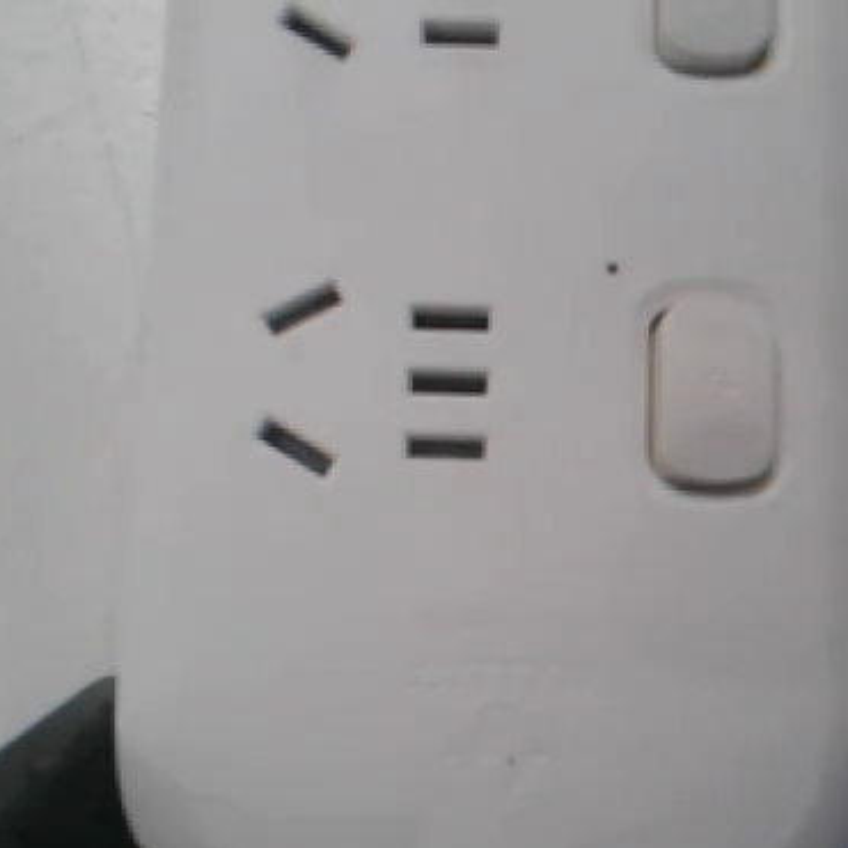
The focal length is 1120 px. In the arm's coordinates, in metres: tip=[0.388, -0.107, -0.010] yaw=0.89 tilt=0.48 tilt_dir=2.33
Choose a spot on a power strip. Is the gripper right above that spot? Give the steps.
Power strip: at (491, 574)
Where the gripper would land: (499, 799)
Gap right in the picture ≈ -0.003 m
Gap up in the picture ≈ 0.023 m
Picture right, in the arm's axes = (cos(yaw), sin(yaw)) = (cos(0.89), sin(0.89)) = (0.629, 0.777)
Picture up, in the arm's axes = (-sin(yaw), cos(yaw)) = (-0.777, 0.629)
Move = gap right × picture right + gap up × picture up = -0.003 × (0.629, 0.777) + 0.023 × (-0.777, 0.629) = (-0.020, 0.012) m
New position = tip + move = (0.388, -0.107) + (-0.020, 0.012) = (0.368, -0.095) m
Distance to move = √((-0.020)² + 0.012²) = 0.023 m
Lined up (within 0.02 m)? 0.023 ≥ 0.02, so no
